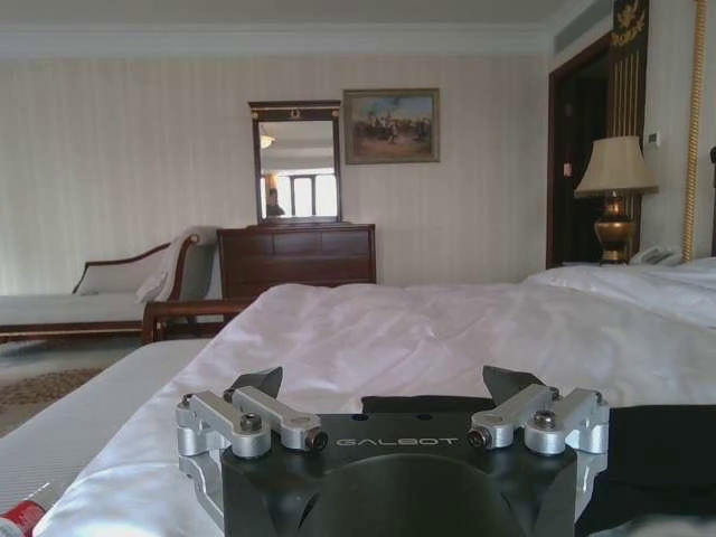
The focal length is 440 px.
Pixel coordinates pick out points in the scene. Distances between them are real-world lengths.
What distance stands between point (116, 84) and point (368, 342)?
3.68 m

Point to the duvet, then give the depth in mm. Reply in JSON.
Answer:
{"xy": [448, 337], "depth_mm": 953}

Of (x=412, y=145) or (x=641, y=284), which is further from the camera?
(x=412, y=145)

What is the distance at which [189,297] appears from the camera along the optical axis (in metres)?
3.18

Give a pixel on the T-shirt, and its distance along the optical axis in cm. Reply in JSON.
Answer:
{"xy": [660, 449], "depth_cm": 47.5}

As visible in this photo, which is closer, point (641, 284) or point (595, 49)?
point (641, 284)

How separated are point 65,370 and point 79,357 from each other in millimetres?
271

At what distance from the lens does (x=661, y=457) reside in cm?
46.1

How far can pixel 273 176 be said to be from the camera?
3665 millimetres

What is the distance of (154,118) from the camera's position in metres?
3.57

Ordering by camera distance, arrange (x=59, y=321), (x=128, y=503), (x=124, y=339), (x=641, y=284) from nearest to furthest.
(x=128, y=503), (x=641, y=284), (x=59, y=321), (x=124, y=339)

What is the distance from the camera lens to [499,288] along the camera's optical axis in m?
1.62

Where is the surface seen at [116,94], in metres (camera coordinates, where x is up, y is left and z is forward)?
(1.449, 1.964, 3.533)

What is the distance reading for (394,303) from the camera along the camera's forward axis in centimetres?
132.4

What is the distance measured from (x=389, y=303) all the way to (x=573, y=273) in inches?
31.28

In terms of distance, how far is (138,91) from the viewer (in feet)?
11.62

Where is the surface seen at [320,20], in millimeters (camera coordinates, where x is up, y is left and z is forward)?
(2018, 316, 3493)

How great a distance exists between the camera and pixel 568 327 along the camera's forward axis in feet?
3.25

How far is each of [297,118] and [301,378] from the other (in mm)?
3264
